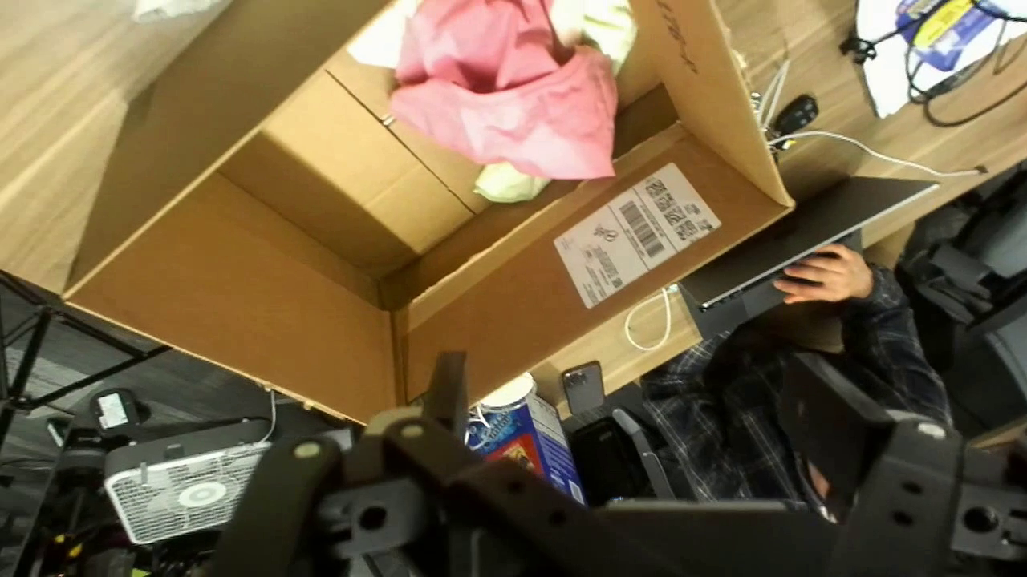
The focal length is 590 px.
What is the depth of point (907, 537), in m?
0.08
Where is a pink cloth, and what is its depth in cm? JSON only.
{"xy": [511, 106], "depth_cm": 56.2}
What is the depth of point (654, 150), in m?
0.65
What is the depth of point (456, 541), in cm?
9.4
